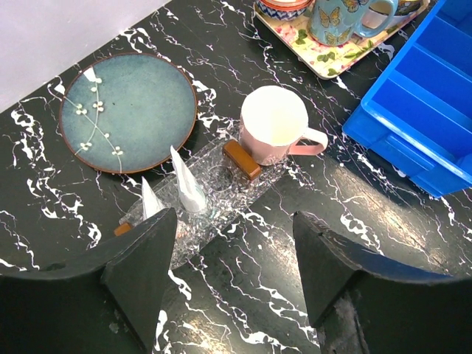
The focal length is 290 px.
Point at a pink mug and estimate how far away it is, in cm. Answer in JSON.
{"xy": [274, 114], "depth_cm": 35.7}
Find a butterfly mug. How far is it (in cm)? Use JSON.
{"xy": [336, 18], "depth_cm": 46.4}
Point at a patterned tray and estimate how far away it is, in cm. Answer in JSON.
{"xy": [328, 62], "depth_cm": 52.1}
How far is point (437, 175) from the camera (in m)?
0.406
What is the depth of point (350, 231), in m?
0.437
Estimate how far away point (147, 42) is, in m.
0.519
